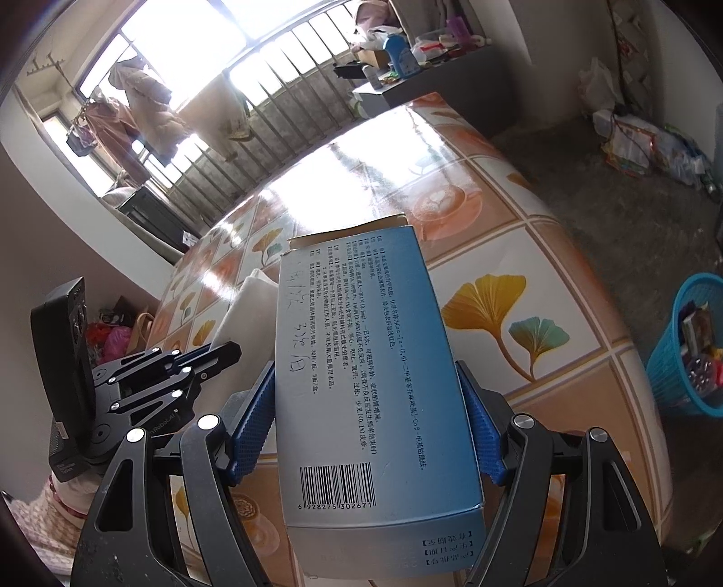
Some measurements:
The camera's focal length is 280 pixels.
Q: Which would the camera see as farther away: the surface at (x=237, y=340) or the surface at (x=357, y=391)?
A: The surface at (x=237, y=340) is the farther one.
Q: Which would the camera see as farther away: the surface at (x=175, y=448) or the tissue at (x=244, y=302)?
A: The tissue at (x=244, y=302) is the farther one.
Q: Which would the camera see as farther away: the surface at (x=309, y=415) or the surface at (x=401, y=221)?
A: The surface at (x=401, y=221) is the farther one.
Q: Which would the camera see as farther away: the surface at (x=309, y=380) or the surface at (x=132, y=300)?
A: The surface at (x=132, y=300) is the farther one.
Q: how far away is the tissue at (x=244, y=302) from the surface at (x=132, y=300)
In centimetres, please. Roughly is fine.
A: Around 146 centimeters.
